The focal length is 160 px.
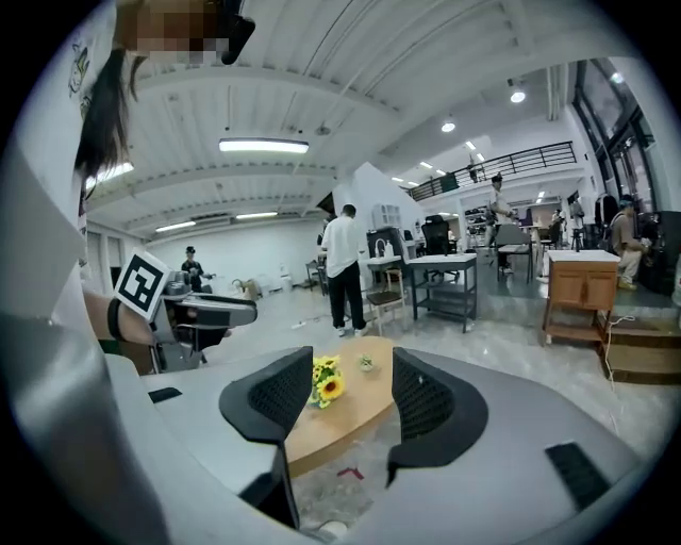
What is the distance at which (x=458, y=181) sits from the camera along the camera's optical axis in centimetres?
423.3

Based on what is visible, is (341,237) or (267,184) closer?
(341,237)

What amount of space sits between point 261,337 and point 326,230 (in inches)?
70.03

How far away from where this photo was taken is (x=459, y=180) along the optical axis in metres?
4.20

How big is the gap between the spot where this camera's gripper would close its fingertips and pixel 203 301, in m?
0.19

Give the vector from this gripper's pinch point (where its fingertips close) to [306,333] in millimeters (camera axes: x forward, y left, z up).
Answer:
(1963, 561, -785)

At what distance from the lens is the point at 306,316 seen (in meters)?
2.71

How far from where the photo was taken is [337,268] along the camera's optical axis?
5.535ft

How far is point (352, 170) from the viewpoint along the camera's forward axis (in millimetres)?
2993

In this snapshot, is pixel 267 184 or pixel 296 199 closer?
pixel 267 184

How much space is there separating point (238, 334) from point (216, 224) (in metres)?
3.79

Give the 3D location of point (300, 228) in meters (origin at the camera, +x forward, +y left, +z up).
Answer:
(5.650, 1.766, 1.612)

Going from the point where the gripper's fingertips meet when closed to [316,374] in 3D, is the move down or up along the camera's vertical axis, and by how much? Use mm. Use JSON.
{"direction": "down", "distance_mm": 315}

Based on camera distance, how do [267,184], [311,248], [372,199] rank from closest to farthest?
[267,184] < [372,199] < [311,248]

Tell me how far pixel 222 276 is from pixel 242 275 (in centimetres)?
61.5

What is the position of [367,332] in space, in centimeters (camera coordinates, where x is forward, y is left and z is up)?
(186.4, -22.8, -73.1)

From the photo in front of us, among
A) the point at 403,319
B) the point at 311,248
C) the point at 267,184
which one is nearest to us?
the point at 403,319

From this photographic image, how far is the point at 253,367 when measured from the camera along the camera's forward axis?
0.06 meters

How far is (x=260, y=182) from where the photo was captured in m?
3.07

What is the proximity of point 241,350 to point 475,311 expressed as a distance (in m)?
2.91

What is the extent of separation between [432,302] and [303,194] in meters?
4.25

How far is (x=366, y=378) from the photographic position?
619mm

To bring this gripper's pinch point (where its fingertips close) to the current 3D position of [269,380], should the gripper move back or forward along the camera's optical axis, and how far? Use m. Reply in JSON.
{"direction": "back", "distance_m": 0.049}

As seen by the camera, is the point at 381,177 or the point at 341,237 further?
the point at 381,177

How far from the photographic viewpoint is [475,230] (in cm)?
432.8

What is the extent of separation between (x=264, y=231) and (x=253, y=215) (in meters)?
0.86

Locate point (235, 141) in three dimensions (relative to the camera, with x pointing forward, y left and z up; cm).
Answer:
(132.5, 131.7, 153.0)
